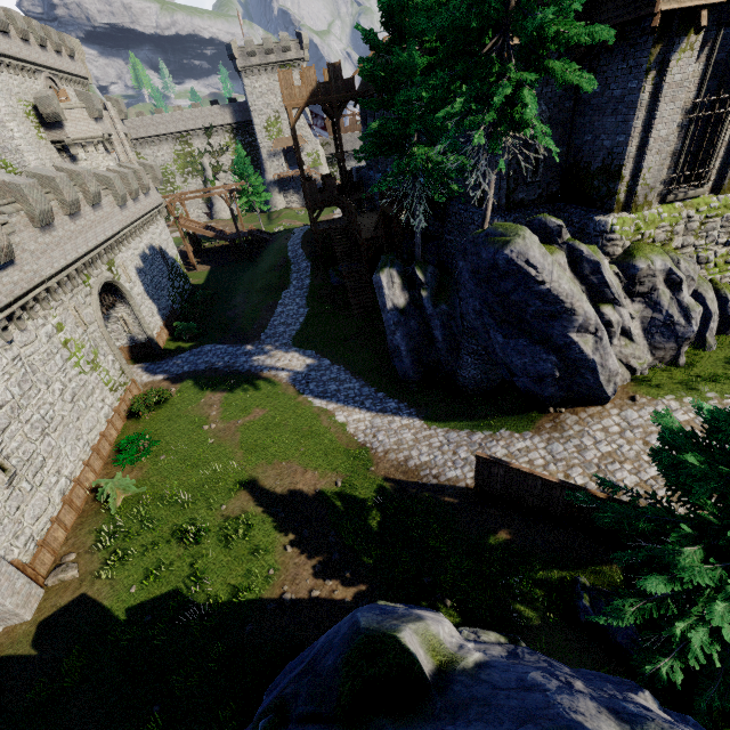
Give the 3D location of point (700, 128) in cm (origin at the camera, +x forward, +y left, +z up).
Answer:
(1513, -1393, 981)

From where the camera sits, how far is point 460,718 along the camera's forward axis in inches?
173

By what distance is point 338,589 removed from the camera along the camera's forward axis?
11.9 meters

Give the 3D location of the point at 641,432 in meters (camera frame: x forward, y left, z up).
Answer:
(12.46, -9.44, -2.32)

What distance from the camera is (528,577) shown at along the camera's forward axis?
36.0ft

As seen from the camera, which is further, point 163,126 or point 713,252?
point 163,126

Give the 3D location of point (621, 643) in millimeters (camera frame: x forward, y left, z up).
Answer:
(9336, -6550, -7133)

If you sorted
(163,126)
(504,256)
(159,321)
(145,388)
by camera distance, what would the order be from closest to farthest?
(504,256)
(145,388)
(159,321)
(163,126)

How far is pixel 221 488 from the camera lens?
627 inches

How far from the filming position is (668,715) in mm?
5980

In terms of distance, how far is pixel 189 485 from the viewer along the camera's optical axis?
16.4m

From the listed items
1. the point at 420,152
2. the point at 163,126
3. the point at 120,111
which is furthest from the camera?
the point at 163,126

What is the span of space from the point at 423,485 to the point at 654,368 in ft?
32.4

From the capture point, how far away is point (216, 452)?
58.9 ft

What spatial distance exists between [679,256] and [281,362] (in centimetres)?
2062

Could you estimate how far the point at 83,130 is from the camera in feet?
111

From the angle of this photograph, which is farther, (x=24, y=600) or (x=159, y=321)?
(x=159, y=321)

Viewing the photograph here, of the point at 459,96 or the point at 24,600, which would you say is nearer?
the point at 459,96

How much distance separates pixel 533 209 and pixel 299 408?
1483 centimetres

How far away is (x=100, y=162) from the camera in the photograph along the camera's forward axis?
117 ft

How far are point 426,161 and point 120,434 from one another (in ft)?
67.6

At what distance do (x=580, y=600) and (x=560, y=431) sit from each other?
5.51m

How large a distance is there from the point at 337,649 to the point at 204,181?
72520mm
